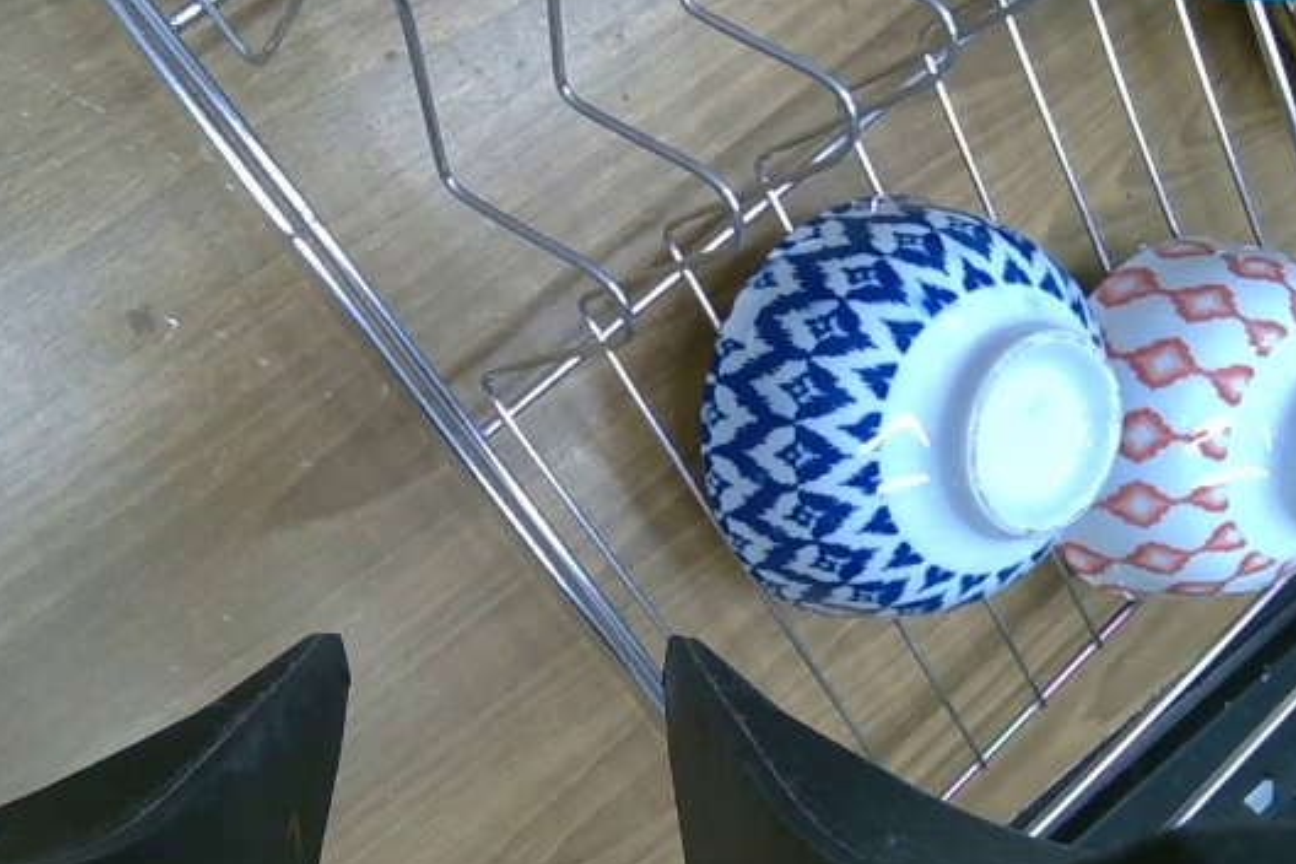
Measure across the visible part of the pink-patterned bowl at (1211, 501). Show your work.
Actual size ~ 10.6 cm
Edge pixels: (1190, 239), (1190, 595)
Apparent size = 595 - 239 = 356 px
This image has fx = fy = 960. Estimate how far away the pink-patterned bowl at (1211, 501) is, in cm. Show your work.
Distance = focal length * actual size / apparent size = 960 * 10.6 / 356 = 28.6 cm
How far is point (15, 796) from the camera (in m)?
0.239
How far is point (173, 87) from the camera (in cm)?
21.7
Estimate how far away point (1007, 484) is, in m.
0.219
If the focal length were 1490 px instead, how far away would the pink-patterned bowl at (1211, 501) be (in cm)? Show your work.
Distance = focal length * actual size / apparent size = 1490 * 10.6 / 356 = 44.4 cm
